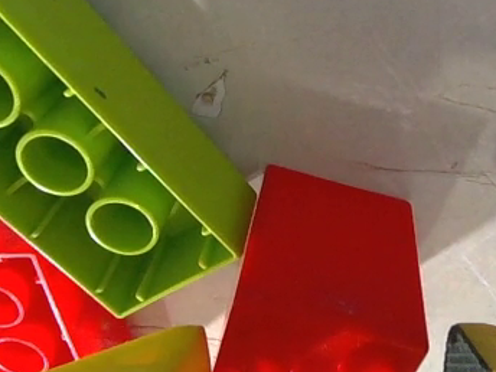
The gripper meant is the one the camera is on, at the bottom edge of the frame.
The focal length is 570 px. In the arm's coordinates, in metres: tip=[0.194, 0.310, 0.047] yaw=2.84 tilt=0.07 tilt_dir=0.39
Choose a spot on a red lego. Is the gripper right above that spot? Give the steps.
Red lego: at (323, 277)
Going straight down, the gripper lands at: (328, 355)
Error right in the picture: about 0.000 m
Error up in the picture: about 0.011 m
Picture right, in the arm's axes = (cos(yaw), sin(yaw)) = (cos(2.84), sin(2.84)) = (-0.955, 0.297)
Picture up, in the arm's axes = (-sin(yaw), cos(yaw)) = (-0.297, -0.955)
Move = error right * picture right + error up * picture up = 0.000 * (-0.955, 0.297) + 0.011 * (-0.297, -0.955) = (-0.003, -0.011) m
Target = tip + move = (0.194, 0.310) + (-0.003, -0.011) = (0.191, 0.299) m
Length of the move = sqrt((-0.003)^2 + (-0.011)^2) = 0.011 m
Lined up (within 0.02 m)? 0.011 < 0.02, so yes
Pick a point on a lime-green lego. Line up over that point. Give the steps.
Lime-green lego: at (52, 118)
Going straight down, the gripper lands at: (328, 355)
Error right in the picture: about -0.045 m
Error up in the picture: about 0.035 m
Picture right, in the arm's axes = (cos(yaw), sin(yaw)) = (cos(2.84), sin(2.84)) = (-0.955, 0.297)
Picture up, in the arm's axes = (-sin(yaw), cos(yaw)) = (-0.297, -0.955)
Move = error right * picture right + error up * picture up = -0.045 * (-0.955, 0.297) + 0.035 * (-0.297, -0.955) = (0.033, -0.047) m
Target = tip + move = (0.194, 0.310) + (0.033, -0.047) = (0.227, 0.263) m
Length of the move = sqrt(0.033^2 + (-0.047)^2) = 0.057 m
Lined up before moving (within 0.02 m)? 0.057 >= 0.02, so no
